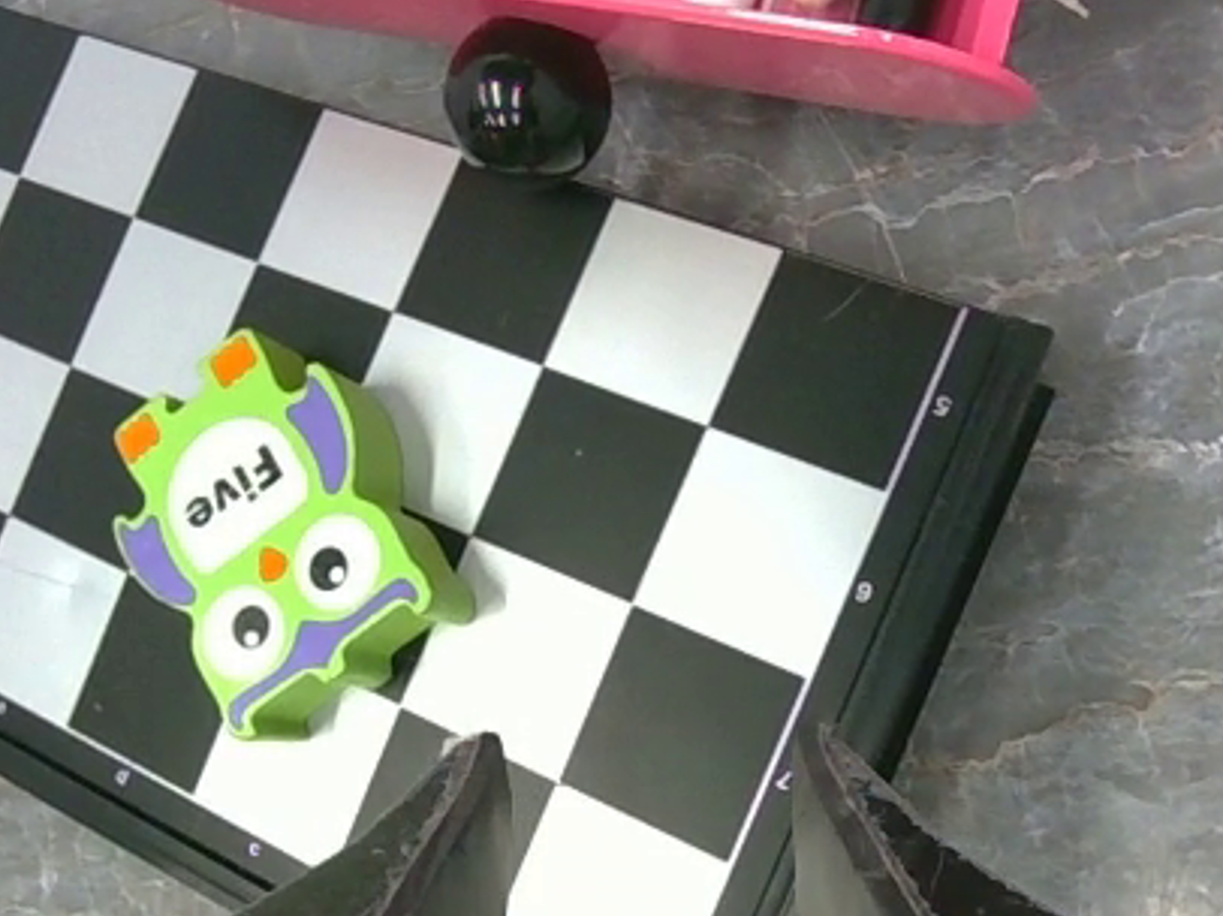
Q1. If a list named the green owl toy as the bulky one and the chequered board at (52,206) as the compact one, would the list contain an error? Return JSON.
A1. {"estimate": "yes"}

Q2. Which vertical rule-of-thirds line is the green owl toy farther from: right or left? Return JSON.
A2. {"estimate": "right"}

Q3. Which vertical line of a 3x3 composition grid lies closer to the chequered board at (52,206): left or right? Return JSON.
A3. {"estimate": "left"}

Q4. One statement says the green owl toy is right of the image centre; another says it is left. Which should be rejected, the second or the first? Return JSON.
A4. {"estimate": "the first"}

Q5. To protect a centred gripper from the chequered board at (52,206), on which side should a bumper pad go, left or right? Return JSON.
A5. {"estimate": "left"}

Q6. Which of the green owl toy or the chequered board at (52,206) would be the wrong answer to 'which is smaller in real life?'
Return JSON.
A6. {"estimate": "the chequered board"}

